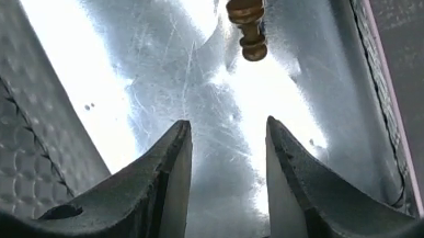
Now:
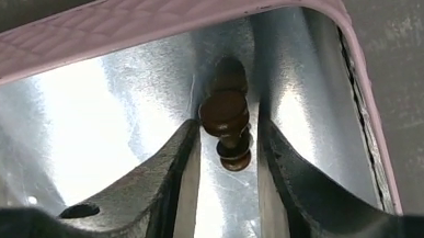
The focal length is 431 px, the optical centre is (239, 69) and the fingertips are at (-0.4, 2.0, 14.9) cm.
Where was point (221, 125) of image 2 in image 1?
[241, 10]
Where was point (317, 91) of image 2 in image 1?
out of view
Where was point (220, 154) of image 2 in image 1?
[242, 45]
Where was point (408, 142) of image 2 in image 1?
[396, 41]
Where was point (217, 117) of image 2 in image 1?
[238, 7]
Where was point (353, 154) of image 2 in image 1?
[350, 48]
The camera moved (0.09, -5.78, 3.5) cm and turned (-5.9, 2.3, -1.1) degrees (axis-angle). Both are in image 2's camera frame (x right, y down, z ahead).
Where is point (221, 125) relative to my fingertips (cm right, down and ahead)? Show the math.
In image 1: (241, 10)
Lens distortion: small
Corrected for the turn = (241, 10) rotated by (5.9, -2.3, 1.1) degrees = (225, -36)
Shift in y = -36 - 125 = -161 px
Pixels from centre = -36 - 69 = -105 px
Depth = (focal length · move down - pixels from centre · move ahead) / shift = (431 · (-5.78) - (-105) · 3.5) / (-161) = (-2491.18 - (-367.5)) / (-161) = -2123.68 / (-161) = 13.2 cm
Right of the camera = (x - centre x) · depth / focal length = (221 - 239) · 13.2 / 431 = -0.6 cm
Down from the camera = (y - centre y) · depth / focal length = (125 - 69) · 13.2 / 431 = 1.7 cm
From the fingertips = (right, down, depth) - fingertips = (-0.6, 1.7, 13.2) - (-0.4, 2.0, 14.9) = (-0.2, -0.3, -1.7) cm
Between the fingers? maybe
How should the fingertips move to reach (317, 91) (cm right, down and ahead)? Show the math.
In image 1: out of view, so can't triangulate
Depth by eye ≈ 14.7 cm
Right of the camera = (x - centre x) · depth / focal length = (317 - 239) · 14.7 / 431 = 2.7 cm
Down from the camera = (y - centre y) · depth / focal length = (91 - 69) · 14.7 / 431 = 0.8 cm
From the fingertips = (right, down, depth) - fingertips = (2.7, 0.8, 14.7) - (-0.4, 2.0, 14.9) = (3.1, -1.2, -0.2) cm
Between the fingers? maybe
